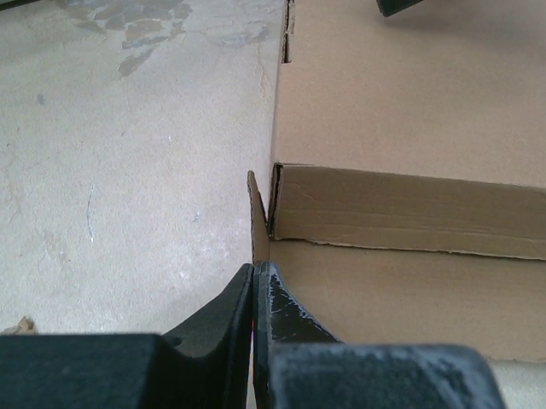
How far into the scene is point (64,226), counting from the camera?
a. 8 in b. 5 in
a
I'd like the distance from the camera to point (394,296).
a. 2 in b. 3 in c. 7 in d. 5 in
c
Given point (107,83) and point (119,273), return the one farther from the camera.
a. point (119,273) b. point (107,83)
b
Camera-to-point (368,315) range?
a. 3 in b. 5 in c. 7 in d. 2 in
c
Report the point-to-point distance between point (240,254) and point (143,242).
a. 2 in b. 3 in
a
How far away from the viewer does point (143,242) sit?
a. 8 in b. 4 in
a
What's the distance from my viewpoint to point (240,254)?
a. 15 in b. 8 in
b
Please compute the straight-line distance between point (107,83) and point (119,273).
a. 5 in b. 3 in c. 11 in
a
